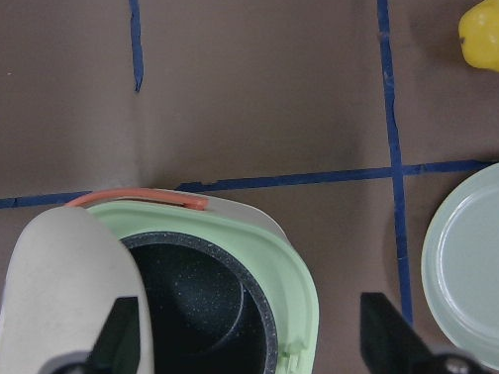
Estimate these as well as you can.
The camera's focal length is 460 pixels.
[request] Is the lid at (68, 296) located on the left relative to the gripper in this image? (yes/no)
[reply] Yes.
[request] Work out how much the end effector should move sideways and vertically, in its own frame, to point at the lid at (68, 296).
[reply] 90 mm to the left, then 29 mm down.
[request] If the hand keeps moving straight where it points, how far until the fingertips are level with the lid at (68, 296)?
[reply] 82 mm.
